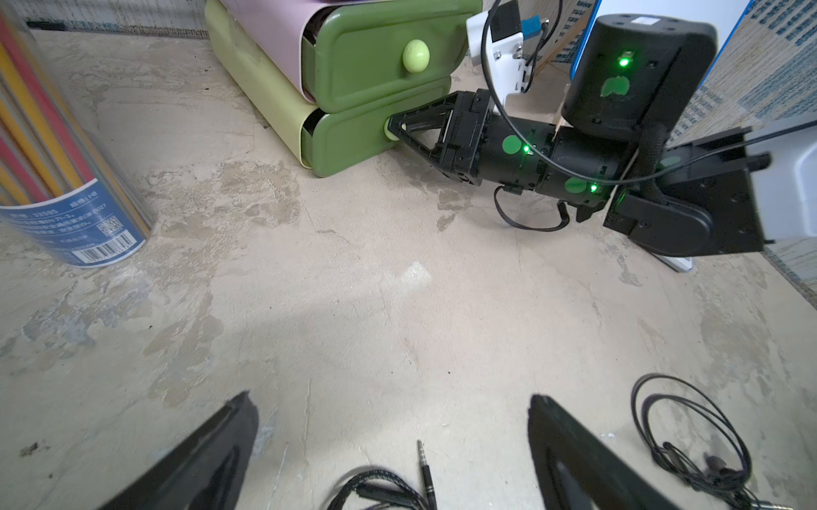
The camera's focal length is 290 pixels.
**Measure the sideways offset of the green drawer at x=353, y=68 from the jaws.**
left 1.3 inches

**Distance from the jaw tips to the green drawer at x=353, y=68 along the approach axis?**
approximately 8.1 inches

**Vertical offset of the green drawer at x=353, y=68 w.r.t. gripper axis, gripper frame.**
up 4.1 inches

